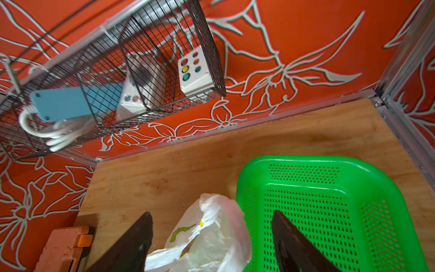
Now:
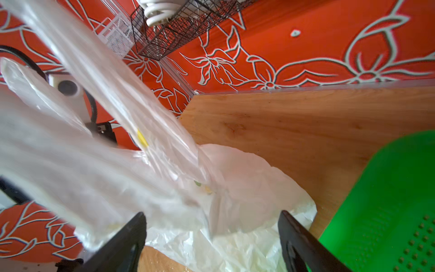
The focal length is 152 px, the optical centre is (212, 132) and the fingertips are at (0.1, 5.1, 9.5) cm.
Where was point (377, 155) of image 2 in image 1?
[241, 173]
